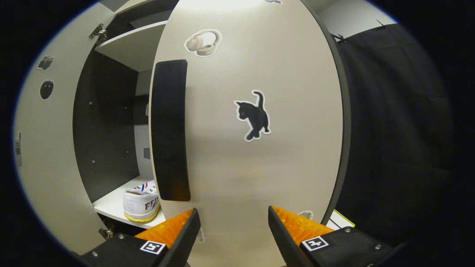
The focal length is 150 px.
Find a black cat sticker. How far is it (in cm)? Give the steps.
Position in the image: (253, 115)
Endpoints: (237, 119), (267, 112)
Apparent size = sqrt((267 - 237)^2 + (119 - 112)^2) = 31 px
Real size ≈ 3.5 cm
Distance = focal length * real size / apparent size = 150 * 3.5 / 31 = 16.9 cm
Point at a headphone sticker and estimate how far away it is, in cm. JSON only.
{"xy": [202, 43], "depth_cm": 14.4}
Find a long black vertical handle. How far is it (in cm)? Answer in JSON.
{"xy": [170, 129], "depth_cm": 12.0}
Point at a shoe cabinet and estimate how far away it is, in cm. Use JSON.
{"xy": [112, 123], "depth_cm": 39.8}
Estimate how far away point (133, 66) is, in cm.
38.5
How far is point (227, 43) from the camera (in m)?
0.145
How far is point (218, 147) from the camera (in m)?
0.161
